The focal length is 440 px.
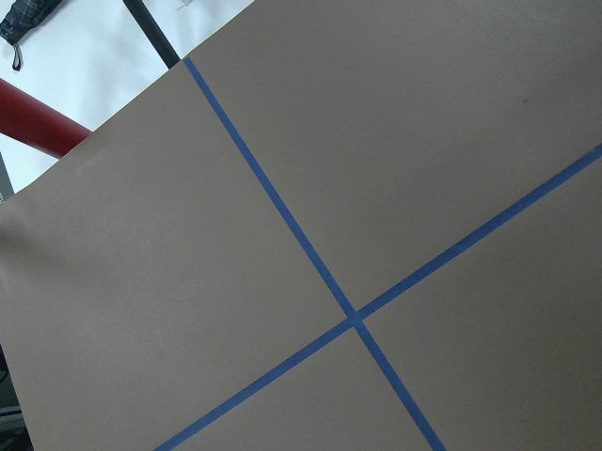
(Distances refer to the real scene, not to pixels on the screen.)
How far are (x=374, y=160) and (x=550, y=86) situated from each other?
180mm

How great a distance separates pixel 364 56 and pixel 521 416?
15.25 inches

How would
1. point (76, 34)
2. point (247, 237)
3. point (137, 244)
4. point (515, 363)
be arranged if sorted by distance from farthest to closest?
point (76, 34) → point (137, 244) → point (247, 237) → point (515, 363)

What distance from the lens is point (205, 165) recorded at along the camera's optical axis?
51.9 centimetres

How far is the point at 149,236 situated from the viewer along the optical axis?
522 mm

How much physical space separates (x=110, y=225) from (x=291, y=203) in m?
0.236

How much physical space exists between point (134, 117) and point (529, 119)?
46.3 cm

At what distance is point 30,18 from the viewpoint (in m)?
0.817

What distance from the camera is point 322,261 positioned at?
450 mm

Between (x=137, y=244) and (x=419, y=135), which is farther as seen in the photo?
(x=137, y=244)

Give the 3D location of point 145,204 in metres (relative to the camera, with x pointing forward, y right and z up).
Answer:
(0.533, -0.190, 0.029)

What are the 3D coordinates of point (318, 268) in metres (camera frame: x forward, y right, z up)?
(0.449, 0.017, -0.041)

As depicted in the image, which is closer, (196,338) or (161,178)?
(196,338)

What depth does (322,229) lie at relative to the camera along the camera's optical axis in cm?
45.7

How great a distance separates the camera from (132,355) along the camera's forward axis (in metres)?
0.492

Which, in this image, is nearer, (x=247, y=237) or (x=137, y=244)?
(x=247, y=237)

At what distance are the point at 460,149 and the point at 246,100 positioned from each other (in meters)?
0.251

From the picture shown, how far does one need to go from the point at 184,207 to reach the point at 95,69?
0.411 m

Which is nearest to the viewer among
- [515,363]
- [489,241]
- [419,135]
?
[515,363]

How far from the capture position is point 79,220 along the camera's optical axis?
1.834ft

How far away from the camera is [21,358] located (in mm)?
538

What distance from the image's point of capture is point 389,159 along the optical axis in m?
0.452

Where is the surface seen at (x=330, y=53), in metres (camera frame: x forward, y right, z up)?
(0.502, 0.033, 0.201)
